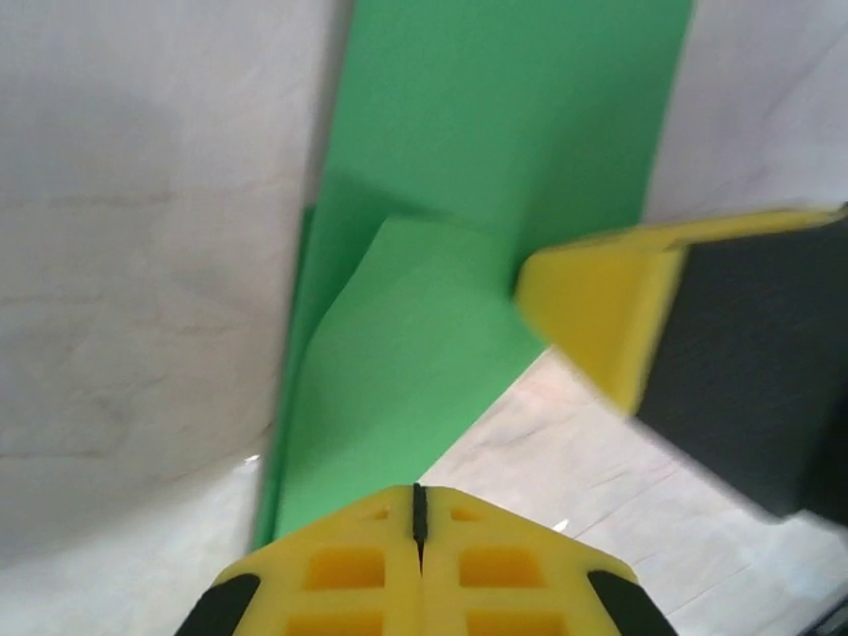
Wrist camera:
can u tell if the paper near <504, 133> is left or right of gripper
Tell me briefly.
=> For alignment with the paper near <504, 133>, the direction of travel is right.
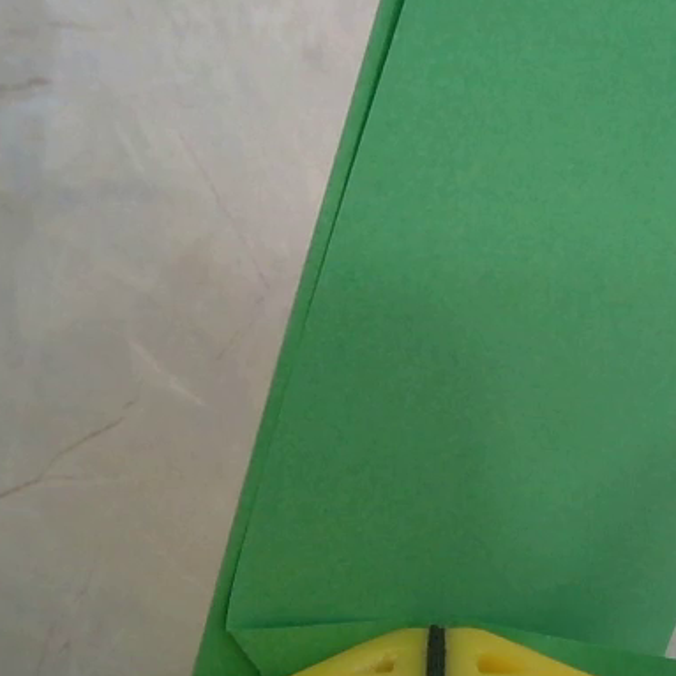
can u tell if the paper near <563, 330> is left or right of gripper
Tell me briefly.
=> For alignment with the paper near <563, 330>, the direction of travel is right.
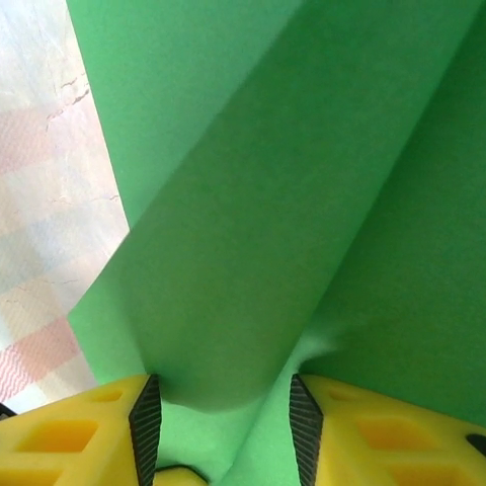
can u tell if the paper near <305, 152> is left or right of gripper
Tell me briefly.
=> For alignment with the paper near <305, 152>, the direction of travel is right.
